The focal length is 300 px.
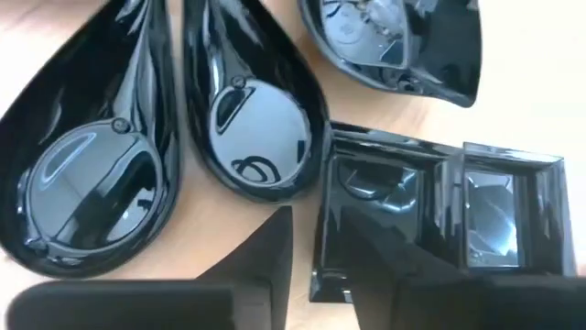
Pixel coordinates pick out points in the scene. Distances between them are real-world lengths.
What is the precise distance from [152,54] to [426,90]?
0.101 meters

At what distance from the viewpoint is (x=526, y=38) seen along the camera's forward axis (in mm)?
171

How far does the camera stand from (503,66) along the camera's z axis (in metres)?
0.162

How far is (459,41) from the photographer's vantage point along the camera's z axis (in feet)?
0.401

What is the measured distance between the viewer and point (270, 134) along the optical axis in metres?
0.106

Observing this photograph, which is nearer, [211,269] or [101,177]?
[211,269]

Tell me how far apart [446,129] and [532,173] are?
49 mm

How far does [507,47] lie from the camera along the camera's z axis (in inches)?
6.52

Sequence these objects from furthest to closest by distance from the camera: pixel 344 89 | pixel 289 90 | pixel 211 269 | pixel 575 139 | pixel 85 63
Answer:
1. pixel 575 139
2. pixel 344 89
3. pixel 289 90
4. pixel 85 63
5. pixel 211 269

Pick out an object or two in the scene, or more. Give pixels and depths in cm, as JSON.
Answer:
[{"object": "square plate", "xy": [394, 215], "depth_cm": 12.4}]

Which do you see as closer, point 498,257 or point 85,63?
point 85,63

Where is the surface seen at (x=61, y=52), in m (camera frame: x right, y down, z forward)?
(-0.065, -0.032, 0.083)

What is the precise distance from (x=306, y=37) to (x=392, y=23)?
0.120ft

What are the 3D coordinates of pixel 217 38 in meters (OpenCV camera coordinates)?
(-0.024, -0.042, 0.098)

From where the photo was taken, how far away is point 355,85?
132 millimetres

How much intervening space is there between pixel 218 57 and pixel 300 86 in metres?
0.030

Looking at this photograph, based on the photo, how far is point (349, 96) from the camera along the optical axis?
13.0cm

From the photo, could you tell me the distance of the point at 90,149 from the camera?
0.282 feet
